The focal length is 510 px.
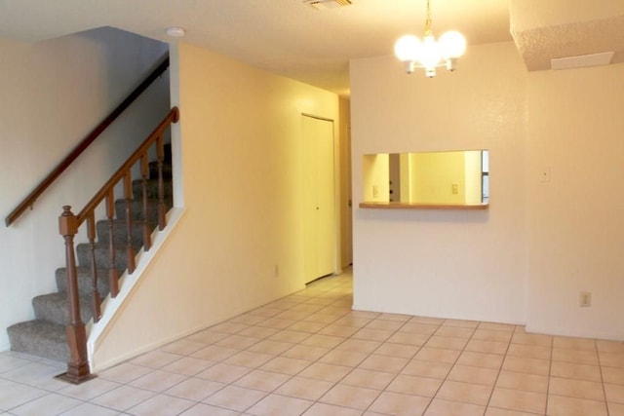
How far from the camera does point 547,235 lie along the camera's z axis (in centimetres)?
393

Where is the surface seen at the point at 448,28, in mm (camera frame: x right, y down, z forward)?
(993, -1300, 3723)

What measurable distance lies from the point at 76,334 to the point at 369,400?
1.87m

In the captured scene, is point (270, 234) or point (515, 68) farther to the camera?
point (270, 234)

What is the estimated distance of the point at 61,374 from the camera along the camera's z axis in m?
3.29

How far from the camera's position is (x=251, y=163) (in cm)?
486

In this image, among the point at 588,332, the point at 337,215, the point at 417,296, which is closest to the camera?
the point at 588,332

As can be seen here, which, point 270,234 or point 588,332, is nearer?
point 588,332

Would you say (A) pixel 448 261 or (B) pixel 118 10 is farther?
(A) pixel 448 261

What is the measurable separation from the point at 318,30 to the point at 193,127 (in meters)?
1.26

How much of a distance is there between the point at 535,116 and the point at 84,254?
3.75 metres

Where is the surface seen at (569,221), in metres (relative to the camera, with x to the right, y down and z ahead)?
(1.94, 0.10, 3.86)

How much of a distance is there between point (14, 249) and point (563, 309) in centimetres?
415

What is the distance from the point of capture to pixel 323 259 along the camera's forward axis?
6.29 m

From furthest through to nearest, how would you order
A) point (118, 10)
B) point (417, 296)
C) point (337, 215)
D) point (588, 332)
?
point (337, 215), point (417, 296), point (588, 332), point (118, 10)

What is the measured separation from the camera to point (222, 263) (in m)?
4.49

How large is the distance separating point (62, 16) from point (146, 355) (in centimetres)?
236

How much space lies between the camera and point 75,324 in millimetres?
3264

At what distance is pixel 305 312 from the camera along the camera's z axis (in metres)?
4.77

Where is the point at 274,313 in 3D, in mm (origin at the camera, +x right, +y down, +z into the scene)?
(-347, 975, 4754)

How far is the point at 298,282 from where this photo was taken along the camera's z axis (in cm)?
566

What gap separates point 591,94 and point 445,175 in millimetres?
1882

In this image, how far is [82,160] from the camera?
4.30 metres
